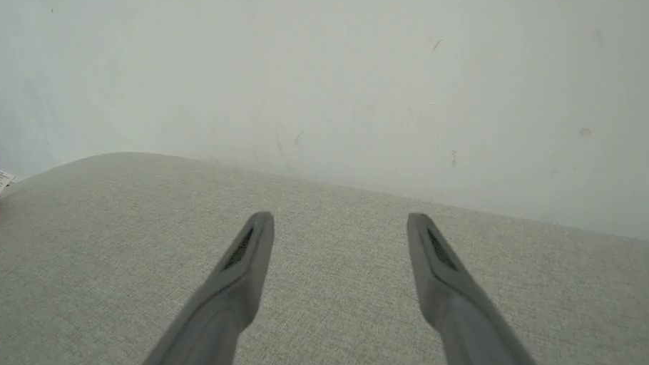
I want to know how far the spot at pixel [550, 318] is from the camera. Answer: Maybe 18.2 centimetres.
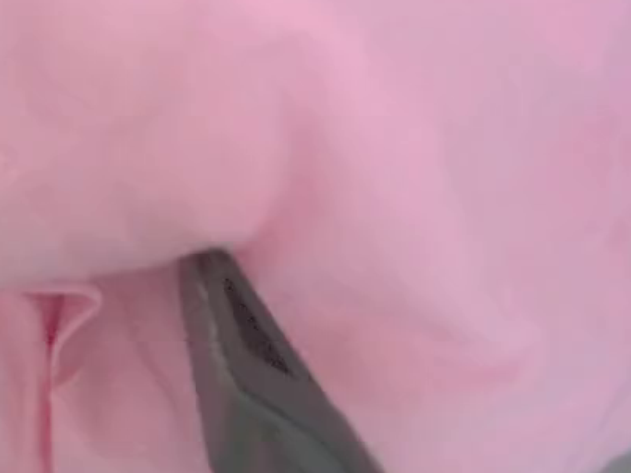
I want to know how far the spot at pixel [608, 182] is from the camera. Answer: Maybe 15.2 centimetres.
